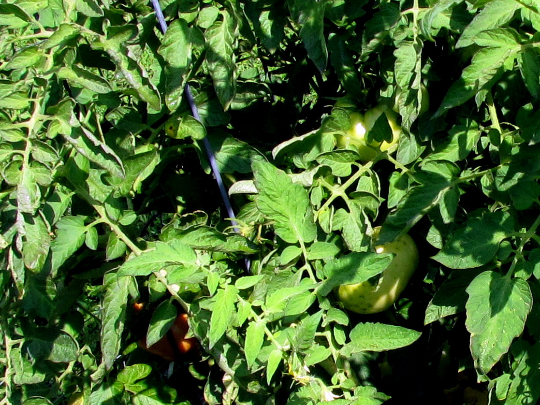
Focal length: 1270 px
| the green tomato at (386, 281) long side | 8.6cm |
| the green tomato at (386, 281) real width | 6.0cm |
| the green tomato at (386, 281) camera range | 118.4cm |
